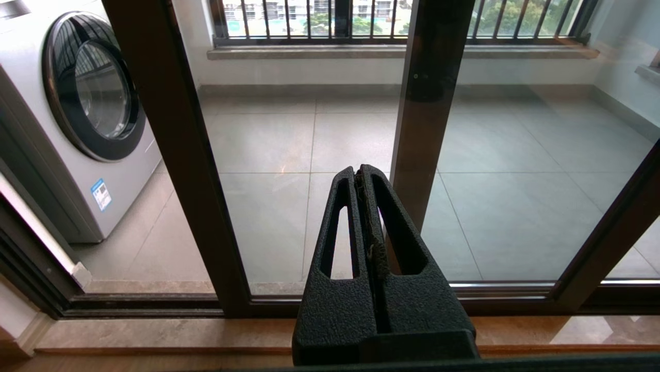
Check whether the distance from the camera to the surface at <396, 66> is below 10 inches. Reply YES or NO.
NO

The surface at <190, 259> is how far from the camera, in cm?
The distance from the camera to the surface at <190, 259> is 115.4 centimeters.

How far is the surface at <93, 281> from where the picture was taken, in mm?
The camera is separated from the surface at <93, 281> by 1014 millimeters.

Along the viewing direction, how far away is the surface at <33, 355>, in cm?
The z-distance from the camera to the surface at <33, 355> is 87.8 centimeters.

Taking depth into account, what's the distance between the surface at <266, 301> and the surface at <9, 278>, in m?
Taking depth into account, the surface at <266, 301> and the surface at <9, 278> are 0.635 meters apart.

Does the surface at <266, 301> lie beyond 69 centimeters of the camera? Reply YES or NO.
YES

